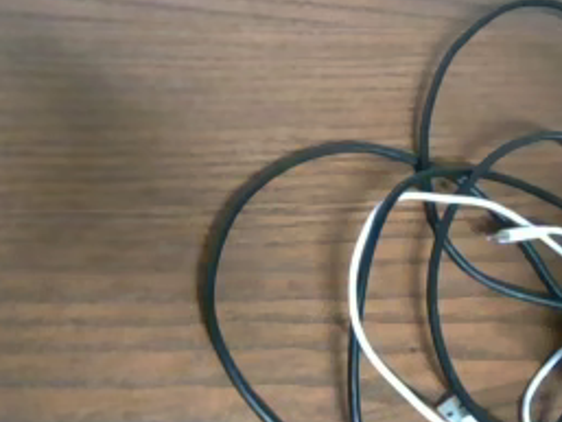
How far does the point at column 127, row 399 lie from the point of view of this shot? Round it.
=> 11 inches
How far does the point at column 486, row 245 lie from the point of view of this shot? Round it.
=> 13 inches
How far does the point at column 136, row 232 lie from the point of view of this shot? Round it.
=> 12 inches
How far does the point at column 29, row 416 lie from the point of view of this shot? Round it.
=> 10 inches
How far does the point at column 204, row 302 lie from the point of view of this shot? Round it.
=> 11 inches
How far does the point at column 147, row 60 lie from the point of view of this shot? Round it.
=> 13 inches
